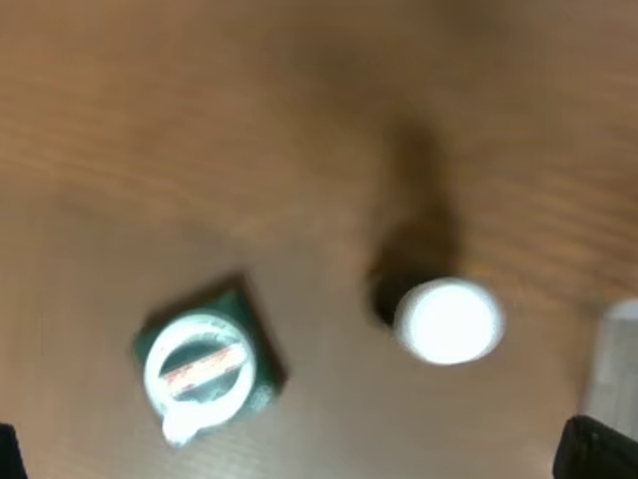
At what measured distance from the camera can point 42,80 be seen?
0.327 m

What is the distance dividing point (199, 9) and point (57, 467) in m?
0.281

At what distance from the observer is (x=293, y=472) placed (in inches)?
12.26

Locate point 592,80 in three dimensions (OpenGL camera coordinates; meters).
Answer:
(0.150, 0.088, -0.323)

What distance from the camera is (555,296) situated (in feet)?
1.038

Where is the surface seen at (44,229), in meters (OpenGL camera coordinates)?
(-0.164, 0.006, -0.322)

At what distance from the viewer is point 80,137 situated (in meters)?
0.325

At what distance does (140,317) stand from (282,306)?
0.083 meters

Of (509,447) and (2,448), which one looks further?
(509,447)

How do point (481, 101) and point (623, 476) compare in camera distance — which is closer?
point (623, 476)

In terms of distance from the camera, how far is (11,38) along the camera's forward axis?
32.9 centimetres

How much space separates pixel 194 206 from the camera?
0.321 m

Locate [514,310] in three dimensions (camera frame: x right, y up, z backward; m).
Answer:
(0.106, -0.039, -0.316)

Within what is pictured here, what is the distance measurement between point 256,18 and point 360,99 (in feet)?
0.255

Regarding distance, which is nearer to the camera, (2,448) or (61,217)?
(2,448)

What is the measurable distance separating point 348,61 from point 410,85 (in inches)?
1.50

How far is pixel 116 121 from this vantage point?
32.5cm

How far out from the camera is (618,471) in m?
0.081

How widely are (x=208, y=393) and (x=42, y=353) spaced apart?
0.109 metres

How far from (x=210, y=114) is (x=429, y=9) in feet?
0.456

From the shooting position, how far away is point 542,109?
323 mm
